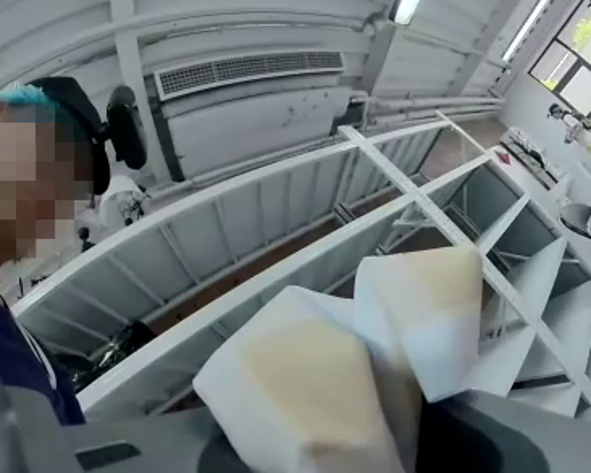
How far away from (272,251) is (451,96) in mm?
3392

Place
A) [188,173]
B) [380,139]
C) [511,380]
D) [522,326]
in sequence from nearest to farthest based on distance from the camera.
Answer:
[511,380] < [522,326] < [380,139] < [188,173]

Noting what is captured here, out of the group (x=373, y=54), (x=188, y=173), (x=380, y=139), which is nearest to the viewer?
(x=380, y=139)

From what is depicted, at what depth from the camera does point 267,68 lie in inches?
54.50

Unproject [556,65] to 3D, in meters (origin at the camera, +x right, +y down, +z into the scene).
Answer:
(4.011, -3.170, 2.154)

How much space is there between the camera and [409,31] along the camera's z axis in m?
1.79

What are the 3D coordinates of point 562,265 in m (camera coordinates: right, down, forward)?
(1.844, 0.172, 1.045)

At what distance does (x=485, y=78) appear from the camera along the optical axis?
289.4 cm

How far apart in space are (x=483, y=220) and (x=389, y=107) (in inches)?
52.34

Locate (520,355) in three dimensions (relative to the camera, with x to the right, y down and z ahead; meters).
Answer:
(0.837, 0.468, 0.607)

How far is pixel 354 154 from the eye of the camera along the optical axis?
4.159ft

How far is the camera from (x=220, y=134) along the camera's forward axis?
151.9cm

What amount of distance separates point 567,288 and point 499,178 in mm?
1018

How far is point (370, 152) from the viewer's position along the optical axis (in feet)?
3.79

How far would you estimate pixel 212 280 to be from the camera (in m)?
1.34

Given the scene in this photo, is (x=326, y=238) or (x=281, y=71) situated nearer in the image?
(x=326, y=238)

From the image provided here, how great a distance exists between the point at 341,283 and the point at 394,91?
2.29 m

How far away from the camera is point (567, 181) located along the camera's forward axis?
5.410ft

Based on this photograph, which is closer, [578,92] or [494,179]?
[494,179]

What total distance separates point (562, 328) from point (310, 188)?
176.1 cm

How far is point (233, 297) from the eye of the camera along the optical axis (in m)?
0.72

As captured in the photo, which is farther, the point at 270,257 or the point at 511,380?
the point at 270,257

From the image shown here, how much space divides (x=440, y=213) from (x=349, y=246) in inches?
17.50
